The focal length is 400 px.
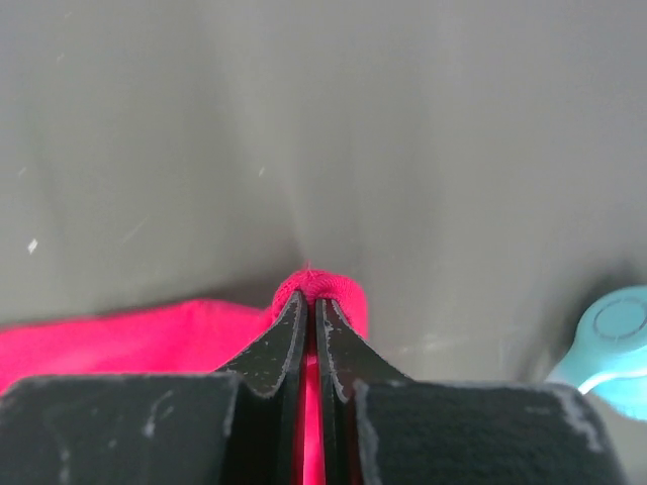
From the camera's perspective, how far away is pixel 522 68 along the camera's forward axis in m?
0.277

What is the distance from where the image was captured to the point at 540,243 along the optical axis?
0.290m

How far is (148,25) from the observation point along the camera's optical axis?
261 mm

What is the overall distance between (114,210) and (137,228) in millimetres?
20

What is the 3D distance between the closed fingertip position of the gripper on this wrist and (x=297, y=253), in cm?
13.4

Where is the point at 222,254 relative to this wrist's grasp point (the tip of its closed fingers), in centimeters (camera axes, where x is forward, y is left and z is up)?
(13.0, 6.7, 1.4)

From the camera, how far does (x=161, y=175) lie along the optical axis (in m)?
0.271

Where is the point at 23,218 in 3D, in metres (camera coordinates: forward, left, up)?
(0.269, 0.206, 0.019)

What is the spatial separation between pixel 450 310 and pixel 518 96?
0.161m

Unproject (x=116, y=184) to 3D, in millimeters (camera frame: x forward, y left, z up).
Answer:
(270, 142, 42)

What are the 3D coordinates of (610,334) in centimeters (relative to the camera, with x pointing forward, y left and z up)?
(25.3, -18.6, -5.8)

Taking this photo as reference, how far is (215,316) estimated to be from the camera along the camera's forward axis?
276mm

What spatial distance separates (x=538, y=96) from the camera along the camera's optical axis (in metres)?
0.280

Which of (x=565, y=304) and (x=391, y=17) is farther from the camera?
(x=565, y=304)

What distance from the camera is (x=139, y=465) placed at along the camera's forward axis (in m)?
0.029

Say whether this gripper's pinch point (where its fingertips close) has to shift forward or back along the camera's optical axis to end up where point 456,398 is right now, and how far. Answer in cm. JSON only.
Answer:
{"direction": "back", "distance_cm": 11.6}

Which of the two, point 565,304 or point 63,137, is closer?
point 63,137

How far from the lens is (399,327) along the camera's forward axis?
29.1 cm

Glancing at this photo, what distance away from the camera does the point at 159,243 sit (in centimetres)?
27.6

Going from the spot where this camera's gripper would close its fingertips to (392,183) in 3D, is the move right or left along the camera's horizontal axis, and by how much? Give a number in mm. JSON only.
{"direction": "right", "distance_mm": 53}

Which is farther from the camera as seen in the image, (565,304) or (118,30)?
(565,304)

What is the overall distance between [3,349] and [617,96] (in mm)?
471

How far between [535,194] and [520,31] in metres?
0.115

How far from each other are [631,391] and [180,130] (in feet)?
1.095

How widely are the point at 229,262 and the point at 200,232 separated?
29mm
